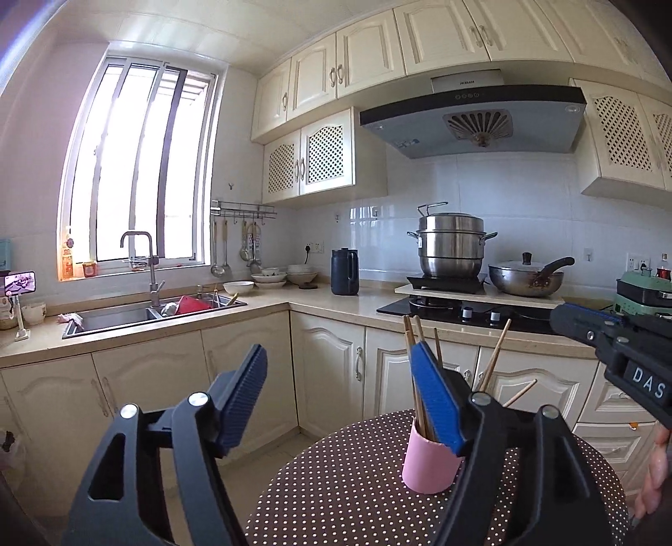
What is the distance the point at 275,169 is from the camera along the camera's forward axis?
4.978 ft

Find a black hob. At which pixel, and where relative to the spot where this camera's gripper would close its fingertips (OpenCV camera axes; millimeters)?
[462,313], offset (422, 75, 671)

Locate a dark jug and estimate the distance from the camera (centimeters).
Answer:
(345,271), 125.5 centimeters

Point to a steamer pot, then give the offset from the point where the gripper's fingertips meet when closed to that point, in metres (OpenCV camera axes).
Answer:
(452, 248), offset (0.415, -0.154, 0.742)

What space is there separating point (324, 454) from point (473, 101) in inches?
40.35

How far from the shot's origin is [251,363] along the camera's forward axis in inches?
4.14

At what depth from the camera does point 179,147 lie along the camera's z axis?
120.2cm

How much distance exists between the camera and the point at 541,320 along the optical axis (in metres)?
0.690

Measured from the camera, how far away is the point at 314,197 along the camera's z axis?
57.82 inches

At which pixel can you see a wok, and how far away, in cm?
[525, 277], 67.3 cm

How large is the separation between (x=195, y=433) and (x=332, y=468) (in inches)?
14.03

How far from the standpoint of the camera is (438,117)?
777 mm

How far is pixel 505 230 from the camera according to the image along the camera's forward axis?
1029 millimetres

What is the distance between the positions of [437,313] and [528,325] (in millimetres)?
341

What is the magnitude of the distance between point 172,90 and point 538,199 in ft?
7.107

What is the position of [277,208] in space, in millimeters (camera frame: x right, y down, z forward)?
(-420, -500, 1714)

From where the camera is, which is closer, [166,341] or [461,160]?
[166,341]

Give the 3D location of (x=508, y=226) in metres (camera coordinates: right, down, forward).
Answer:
(0.809, -0.261, 1.018)

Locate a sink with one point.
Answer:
(126, 319)

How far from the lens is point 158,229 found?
117.8 centimetres

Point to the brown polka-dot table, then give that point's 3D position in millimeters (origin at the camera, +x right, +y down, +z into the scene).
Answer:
(345, 483), at (10, 291, 289)

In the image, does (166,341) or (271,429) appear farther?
(271,429)
